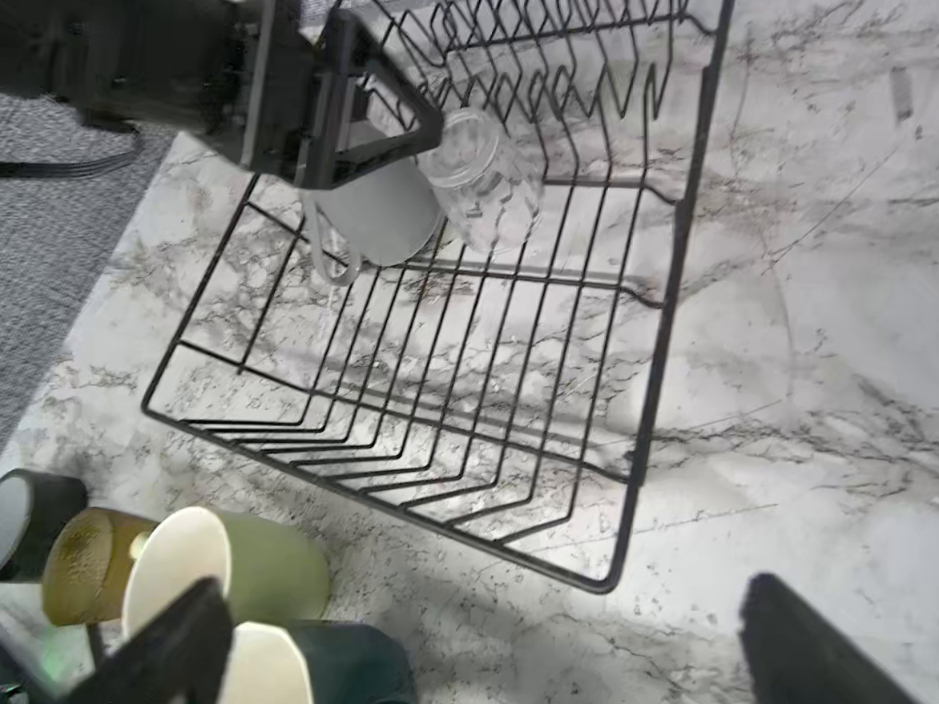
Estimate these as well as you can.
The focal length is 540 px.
Which side of the gripper, left or right, faces away from the pale yellow-green mug @ (267, 564) in the camera image?

Right

Is a small rightward camera yaw a good way to centre the pale yellow-green mug @ (267, 564)?

No

